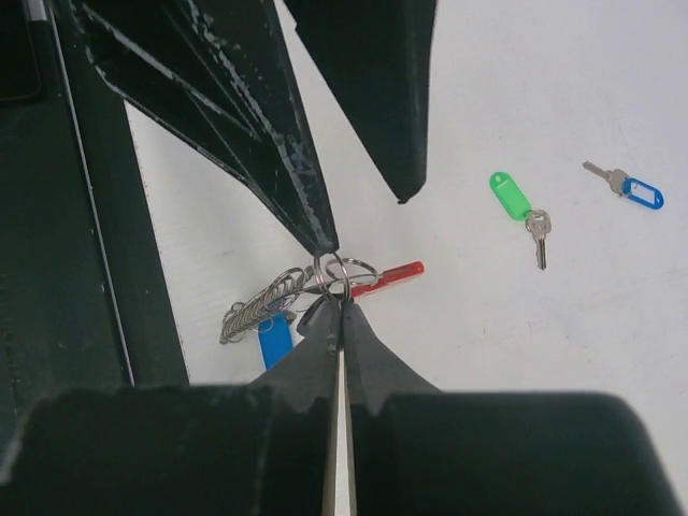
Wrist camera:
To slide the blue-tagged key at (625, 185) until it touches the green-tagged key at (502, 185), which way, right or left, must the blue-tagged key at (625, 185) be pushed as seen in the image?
Left.
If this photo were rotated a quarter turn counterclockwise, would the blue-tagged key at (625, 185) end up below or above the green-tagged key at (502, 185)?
Above.
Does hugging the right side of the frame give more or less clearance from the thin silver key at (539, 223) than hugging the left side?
Less.
